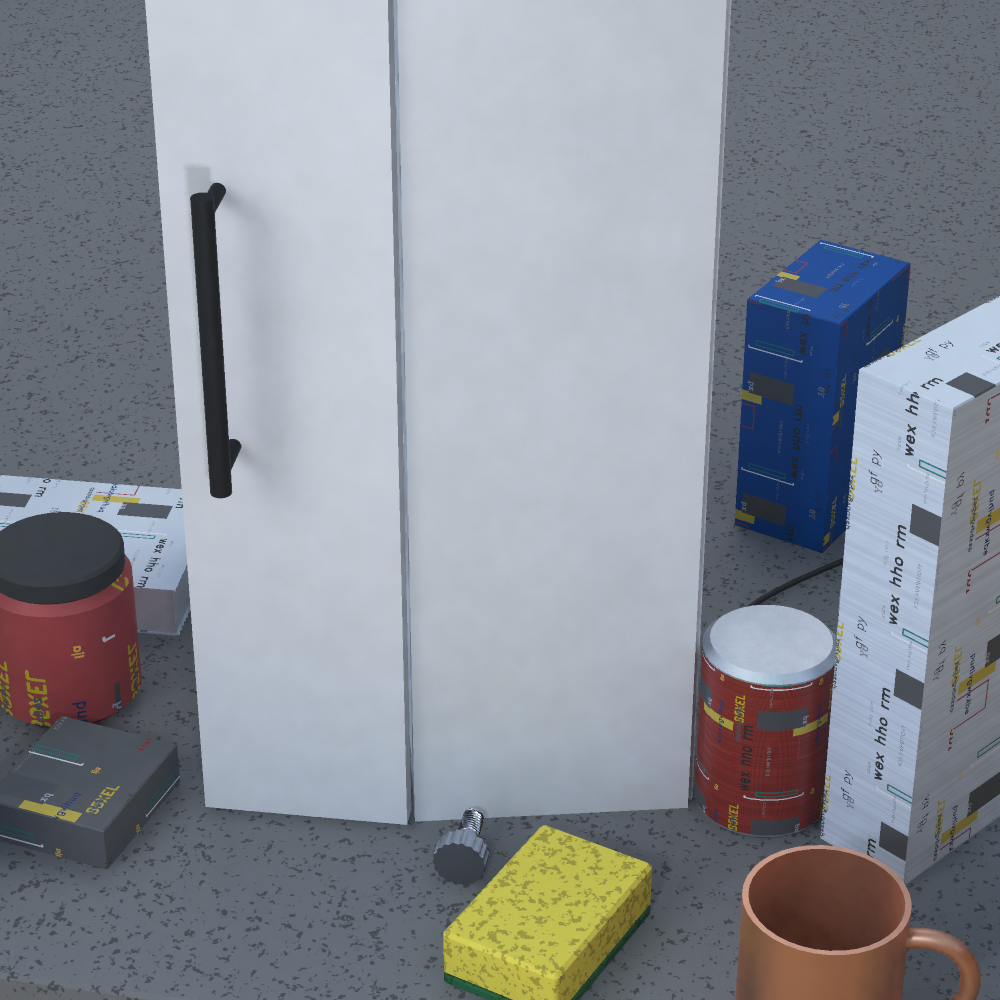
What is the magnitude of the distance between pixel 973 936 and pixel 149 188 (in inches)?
42.46

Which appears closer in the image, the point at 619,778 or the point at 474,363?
the point at 474,363

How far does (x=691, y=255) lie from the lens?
1262 mm

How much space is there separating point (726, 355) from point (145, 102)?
2.225ft

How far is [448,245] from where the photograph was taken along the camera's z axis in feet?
4.09

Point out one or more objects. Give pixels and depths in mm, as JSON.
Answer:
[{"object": "can", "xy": [764, 720], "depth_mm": 1371}, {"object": "box", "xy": [811, 387], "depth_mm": 1611}]

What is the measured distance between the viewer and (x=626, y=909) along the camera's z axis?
1.33 m

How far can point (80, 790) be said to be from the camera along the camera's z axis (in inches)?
55.48

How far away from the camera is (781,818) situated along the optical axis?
4.613 feet

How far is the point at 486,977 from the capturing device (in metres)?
1.30

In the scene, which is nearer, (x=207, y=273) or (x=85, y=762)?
(x=207, y=273)

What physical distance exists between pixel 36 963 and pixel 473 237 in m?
0.44

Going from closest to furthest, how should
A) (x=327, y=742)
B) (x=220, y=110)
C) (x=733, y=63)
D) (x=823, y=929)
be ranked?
(x=220, y=110), (x=823, y=929), (x=327, y=742), (x=733, y=63)

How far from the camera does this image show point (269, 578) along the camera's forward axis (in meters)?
1.35

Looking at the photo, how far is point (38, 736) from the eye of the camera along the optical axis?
1497 mm

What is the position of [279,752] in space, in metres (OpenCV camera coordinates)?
(-0.120, 0.138, 1.409)

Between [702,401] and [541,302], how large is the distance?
101mm

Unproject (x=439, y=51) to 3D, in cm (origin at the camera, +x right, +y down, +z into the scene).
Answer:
(-2.8, -20.8, 119.6)
